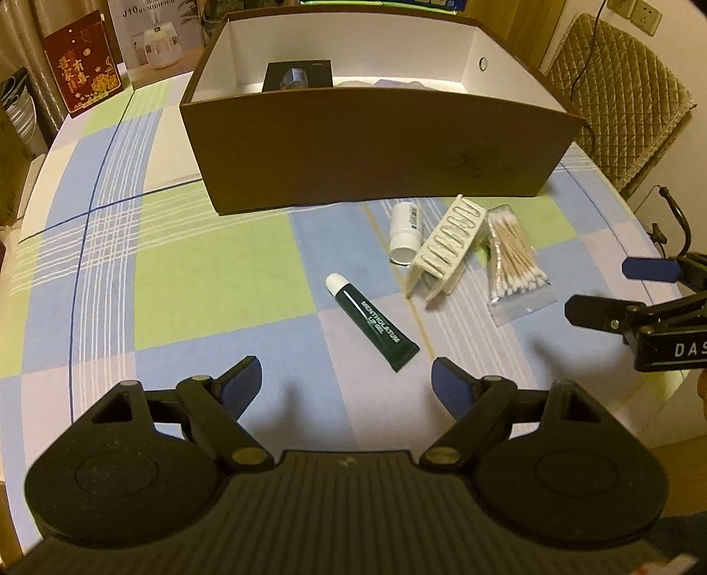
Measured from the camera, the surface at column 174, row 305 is 235 mm away.
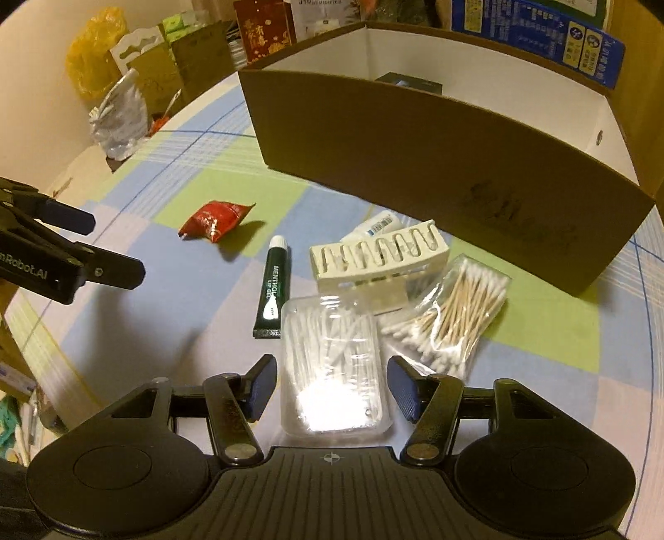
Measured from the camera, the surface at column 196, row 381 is 196 mm away.
